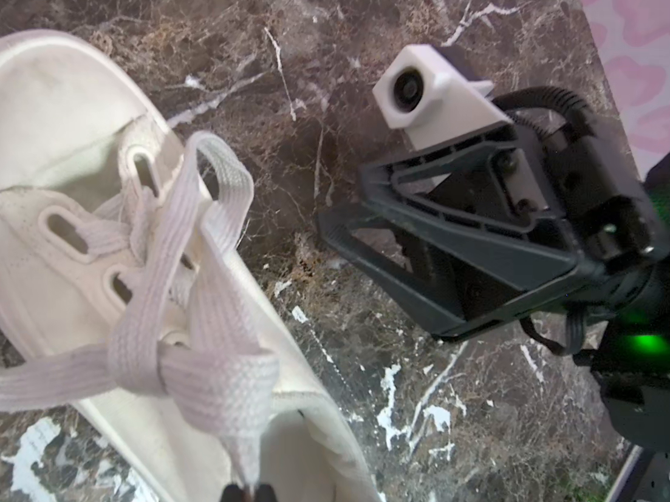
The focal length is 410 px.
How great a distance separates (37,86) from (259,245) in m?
0.132

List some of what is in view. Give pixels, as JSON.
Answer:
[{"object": "knot", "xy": [170, 366]}]

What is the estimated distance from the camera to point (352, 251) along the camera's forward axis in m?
0.180

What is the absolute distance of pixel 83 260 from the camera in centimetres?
13.0

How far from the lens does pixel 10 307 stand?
0.121 meters

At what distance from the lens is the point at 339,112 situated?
0.285 m

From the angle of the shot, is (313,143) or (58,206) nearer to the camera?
(58,206)

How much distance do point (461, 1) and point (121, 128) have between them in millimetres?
337

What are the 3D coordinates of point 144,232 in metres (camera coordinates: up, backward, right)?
(0.006, -0.136, -0.068)

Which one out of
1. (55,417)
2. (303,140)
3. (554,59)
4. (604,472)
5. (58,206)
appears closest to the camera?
(58,206)

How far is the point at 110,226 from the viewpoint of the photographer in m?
0.134

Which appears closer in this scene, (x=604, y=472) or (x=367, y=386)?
(x=367, y=386)

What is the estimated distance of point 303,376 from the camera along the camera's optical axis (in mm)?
149

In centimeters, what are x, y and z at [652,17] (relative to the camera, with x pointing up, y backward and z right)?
(23.6, -54.8, 33.3)

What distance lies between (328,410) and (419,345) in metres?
0.161

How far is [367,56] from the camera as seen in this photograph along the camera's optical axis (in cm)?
30.8

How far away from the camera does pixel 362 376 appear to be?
0.267 meters

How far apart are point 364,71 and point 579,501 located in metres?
0.383
